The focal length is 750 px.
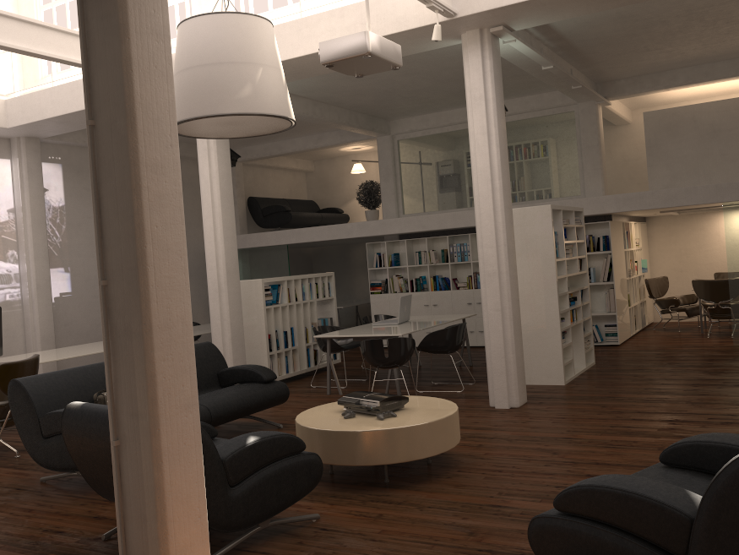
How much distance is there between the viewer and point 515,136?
16.3 meters

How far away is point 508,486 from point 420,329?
17.2ft

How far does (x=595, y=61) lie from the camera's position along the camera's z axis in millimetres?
13388

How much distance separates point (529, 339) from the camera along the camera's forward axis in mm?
11458

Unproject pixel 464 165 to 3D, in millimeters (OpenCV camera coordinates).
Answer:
(2146, -2532, 16975)

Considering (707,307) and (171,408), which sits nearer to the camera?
(171,408)

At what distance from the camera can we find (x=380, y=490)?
6804 mm

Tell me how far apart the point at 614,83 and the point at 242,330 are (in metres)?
8.95

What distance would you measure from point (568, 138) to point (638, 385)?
6.73m

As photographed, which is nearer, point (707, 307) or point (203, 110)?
point (203, 110)

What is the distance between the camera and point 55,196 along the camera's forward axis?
15410 mm

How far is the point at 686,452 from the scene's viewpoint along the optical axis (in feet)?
15.6

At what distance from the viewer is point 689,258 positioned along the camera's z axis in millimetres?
18298

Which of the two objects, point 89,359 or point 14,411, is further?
point 89,359

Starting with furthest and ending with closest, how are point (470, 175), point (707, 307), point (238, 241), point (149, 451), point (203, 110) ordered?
point (238, 241), point (470, 175), point (707, 307), point (203, 110), point (149, 451)

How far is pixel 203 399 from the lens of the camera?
349 inches

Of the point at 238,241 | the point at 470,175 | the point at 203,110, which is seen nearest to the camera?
the point at 203,110

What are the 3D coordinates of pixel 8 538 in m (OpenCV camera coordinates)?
(-3.01, 2.17, 6.25)

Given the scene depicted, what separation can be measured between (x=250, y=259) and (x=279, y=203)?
272 cm

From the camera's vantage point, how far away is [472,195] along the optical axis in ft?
55.5

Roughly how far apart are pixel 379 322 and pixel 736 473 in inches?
394

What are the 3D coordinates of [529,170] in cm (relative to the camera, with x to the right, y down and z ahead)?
(346, -233, 1625)

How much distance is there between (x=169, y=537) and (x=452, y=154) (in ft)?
45.2
